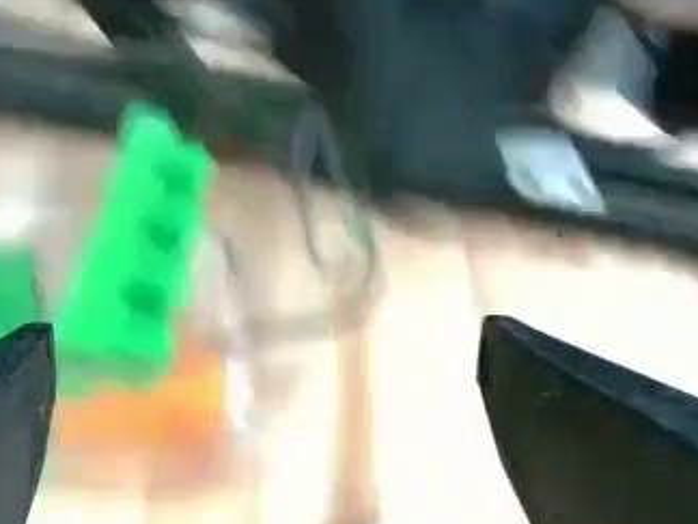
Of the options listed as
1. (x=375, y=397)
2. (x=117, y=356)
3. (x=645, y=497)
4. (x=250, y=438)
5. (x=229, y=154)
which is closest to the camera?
(x=645, y=497)

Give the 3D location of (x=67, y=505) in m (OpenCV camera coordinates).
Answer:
(-0.095, 0.083, 0.226)

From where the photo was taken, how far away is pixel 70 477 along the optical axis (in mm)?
233

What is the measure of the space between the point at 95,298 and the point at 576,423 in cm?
16.2

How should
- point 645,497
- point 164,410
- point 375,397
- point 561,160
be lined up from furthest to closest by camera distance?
point 561,160, point 375,397, point 164,410, point 645,497

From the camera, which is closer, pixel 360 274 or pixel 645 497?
pixel 645 497

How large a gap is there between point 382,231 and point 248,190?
2.89 inches

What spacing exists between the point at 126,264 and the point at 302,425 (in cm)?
10.0

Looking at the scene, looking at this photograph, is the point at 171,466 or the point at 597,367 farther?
the point at 171,466

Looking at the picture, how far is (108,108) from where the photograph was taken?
358 mm

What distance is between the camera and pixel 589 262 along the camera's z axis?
41.0cm

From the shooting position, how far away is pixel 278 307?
0.319 meters

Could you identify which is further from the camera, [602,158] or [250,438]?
[602,158]

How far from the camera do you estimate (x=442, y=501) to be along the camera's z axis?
0.907 feet

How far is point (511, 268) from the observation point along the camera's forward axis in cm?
38.7

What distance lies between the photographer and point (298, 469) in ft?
0.871

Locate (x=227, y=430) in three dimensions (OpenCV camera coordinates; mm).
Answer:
(-47, 64, 266)

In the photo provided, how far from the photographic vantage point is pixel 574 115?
49.4cm

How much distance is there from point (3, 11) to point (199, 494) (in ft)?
1.145

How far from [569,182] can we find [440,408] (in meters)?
0.176

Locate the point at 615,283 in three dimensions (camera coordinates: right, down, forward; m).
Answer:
(0.137, 0.011, 0.402)

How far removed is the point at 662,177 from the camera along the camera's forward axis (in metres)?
0.453

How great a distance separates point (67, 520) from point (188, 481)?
44 mm
